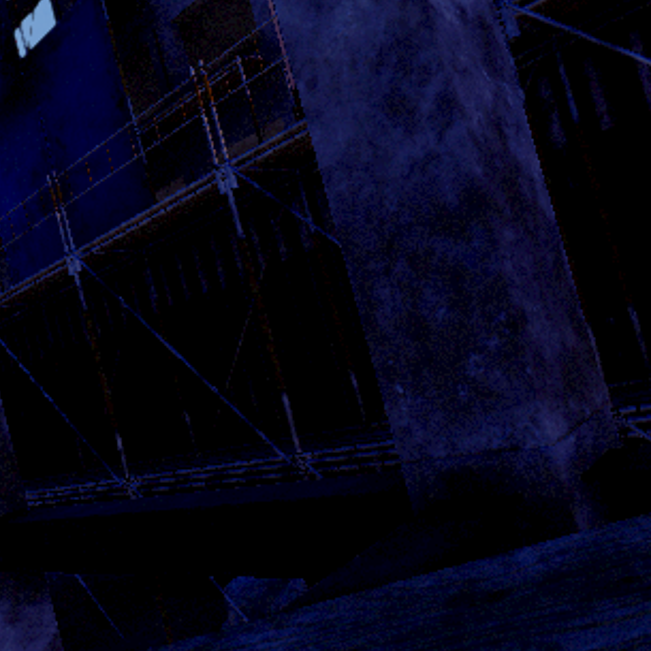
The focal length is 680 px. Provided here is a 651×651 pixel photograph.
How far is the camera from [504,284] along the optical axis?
2237mm

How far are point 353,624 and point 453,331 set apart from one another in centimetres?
112

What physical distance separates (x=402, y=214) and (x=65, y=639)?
42.7 feet

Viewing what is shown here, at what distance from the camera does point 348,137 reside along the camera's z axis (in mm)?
2529

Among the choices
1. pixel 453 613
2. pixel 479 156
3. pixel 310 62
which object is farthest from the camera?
pixel 310 62

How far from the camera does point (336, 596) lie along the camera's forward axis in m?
1.82

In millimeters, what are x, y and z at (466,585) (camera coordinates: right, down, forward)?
(327, 606, 1603)

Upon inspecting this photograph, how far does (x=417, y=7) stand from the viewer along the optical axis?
89.8 inches

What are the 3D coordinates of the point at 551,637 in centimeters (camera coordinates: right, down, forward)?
(41, 57, 127)

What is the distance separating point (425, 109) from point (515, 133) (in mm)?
466

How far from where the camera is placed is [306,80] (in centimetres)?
261

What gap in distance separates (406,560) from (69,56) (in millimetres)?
20142

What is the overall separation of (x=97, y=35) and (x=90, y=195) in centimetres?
422

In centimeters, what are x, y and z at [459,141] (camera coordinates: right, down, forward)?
(44, -61, 226)

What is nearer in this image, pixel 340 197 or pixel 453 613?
pixel 453 613

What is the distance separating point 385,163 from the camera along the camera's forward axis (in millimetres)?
2449

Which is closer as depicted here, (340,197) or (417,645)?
(417,645)

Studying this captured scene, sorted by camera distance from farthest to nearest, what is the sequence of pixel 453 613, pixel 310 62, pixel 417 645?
pixel 310 62
pixel 453 613
pixel 417 645

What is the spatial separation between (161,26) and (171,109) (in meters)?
3.63

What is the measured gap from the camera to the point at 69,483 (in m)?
13.8

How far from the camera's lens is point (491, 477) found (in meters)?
2.37

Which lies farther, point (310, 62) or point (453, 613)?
point (310, 62)

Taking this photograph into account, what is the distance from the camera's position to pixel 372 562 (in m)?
2.02
